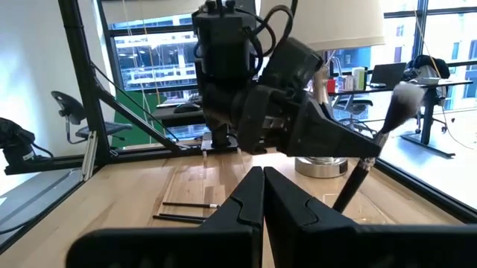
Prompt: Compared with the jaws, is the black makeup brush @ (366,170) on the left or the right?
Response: right

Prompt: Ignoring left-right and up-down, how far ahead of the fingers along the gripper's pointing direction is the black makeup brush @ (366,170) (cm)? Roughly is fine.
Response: 10

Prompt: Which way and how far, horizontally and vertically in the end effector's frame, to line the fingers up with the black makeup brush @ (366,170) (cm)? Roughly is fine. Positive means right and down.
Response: [10, 5]

